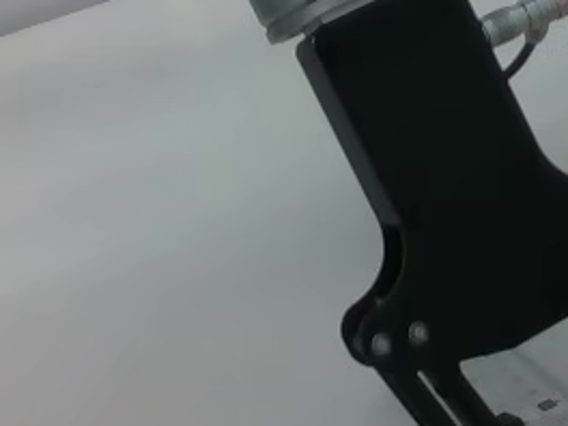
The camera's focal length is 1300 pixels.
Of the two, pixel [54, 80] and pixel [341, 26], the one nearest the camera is pixel [341, 26].
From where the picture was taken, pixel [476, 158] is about 31 centimetres away.
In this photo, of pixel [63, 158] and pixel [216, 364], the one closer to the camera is pixel [216, 364].
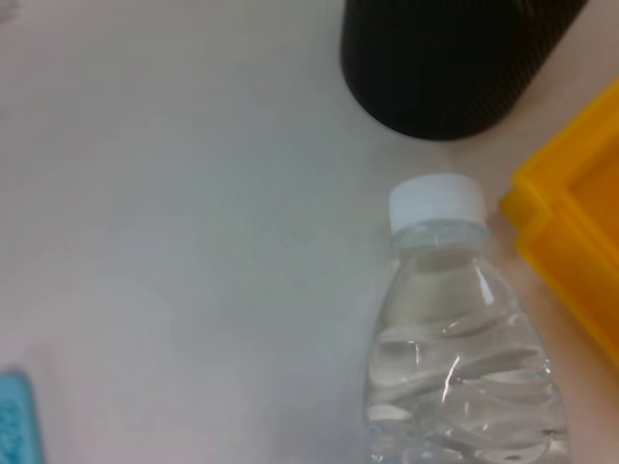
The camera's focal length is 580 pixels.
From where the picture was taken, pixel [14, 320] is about 22 centimetres away.
